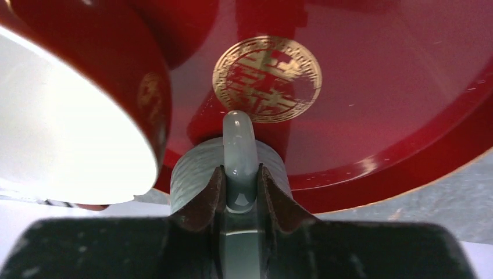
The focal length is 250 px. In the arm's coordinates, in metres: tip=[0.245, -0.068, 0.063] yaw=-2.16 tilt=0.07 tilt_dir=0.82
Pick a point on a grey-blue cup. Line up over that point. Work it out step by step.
Grey-blue cup: pixel (192, 171)
Where the gripper would land: (242, 168)
Offset right in the image ~ -0.038 m
Offset up in the image ~ -0.028 m
Image right, in the arm's axes = (cos(yaw), sin(yaw)) = (cos(-2.16), sin(-2.16)) = (-0.556, -0.831)
Image up, in the arm's axes = (-sin(yaw), cos(yaw)) = (0.831, -0.556)
Move = offset right * image right + offset up * image up = -0.038 * (-0.556, -0.831) + (-0.028) * (0.831, -0.556) = (-0.002, 0.047) m
Target = tip + move = (0.245, -0.068) + (-0.002, 0.047) = (0.243, -0.021) m
Length of the move = sqrt((-0.002)**2 + 0.047**2) = 0.047 m
Lined up before moving (within 0.02 m)? 0.047 >= 0.02, so no
